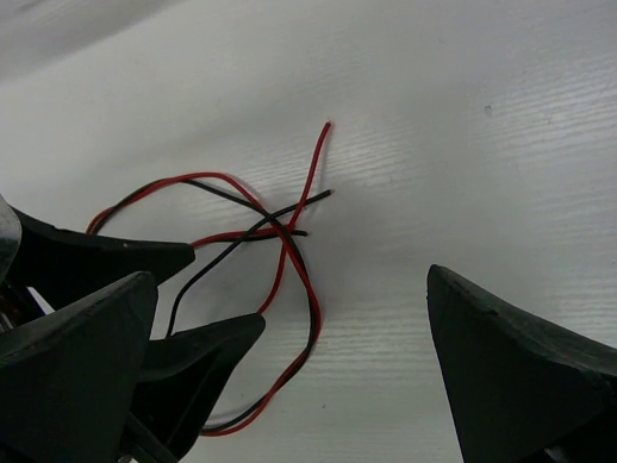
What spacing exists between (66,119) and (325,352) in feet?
0.860

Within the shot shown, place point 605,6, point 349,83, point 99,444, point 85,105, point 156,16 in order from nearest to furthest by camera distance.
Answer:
point 99,444
point 605,6
point 349,83
point 156,16
point 85,105

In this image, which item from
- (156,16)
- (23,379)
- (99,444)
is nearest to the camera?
(23,379)

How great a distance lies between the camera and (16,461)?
0.260ft

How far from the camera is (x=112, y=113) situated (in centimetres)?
34.0

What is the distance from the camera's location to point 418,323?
0.272 metres

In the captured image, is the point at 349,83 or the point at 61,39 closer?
the point at 349,83

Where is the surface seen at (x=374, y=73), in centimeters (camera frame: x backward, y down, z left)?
(-26.8, -9.1, -3.8)

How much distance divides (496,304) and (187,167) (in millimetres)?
253

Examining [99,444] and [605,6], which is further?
[605,6]

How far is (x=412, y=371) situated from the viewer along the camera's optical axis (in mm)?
275

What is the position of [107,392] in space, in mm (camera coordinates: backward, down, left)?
(-114, 39, 49)

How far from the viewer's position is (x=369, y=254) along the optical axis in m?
0.279

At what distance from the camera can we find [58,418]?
92 mm

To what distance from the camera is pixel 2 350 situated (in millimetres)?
85

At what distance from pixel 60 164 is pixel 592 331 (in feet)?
1.230

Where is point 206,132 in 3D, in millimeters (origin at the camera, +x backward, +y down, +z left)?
(-312, -66, 68)

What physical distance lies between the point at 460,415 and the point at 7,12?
41.8cm

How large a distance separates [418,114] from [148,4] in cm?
20.5

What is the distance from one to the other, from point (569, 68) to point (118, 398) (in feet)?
0.805

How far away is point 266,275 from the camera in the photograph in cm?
30.5

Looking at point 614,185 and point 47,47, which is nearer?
point 614,185

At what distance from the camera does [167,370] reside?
0.178 metres
